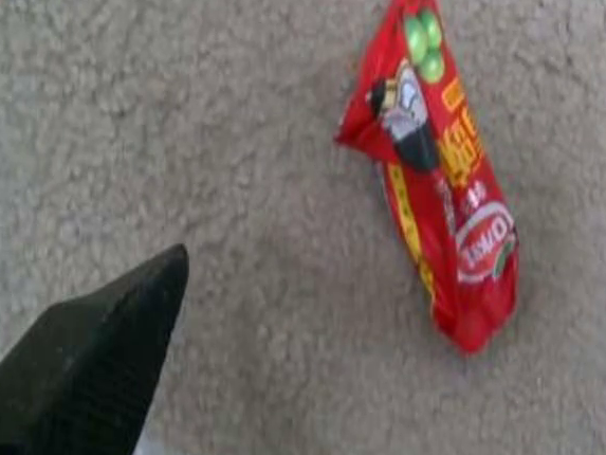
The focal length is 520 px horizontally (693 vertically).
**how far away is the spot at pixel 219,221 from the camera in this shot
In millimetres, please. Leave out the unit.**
136

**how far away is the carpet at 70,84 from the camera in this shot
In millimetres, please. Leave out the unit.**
137

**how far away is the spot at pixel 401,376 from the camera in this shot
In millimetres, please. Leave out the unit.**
135

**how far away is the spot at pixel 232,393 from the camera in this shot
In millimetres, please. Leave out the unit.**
132

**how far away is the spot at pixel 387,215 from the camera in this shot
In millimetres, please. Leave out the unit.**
138

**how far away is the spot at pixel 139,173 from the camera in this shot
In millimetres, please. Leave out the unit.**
136

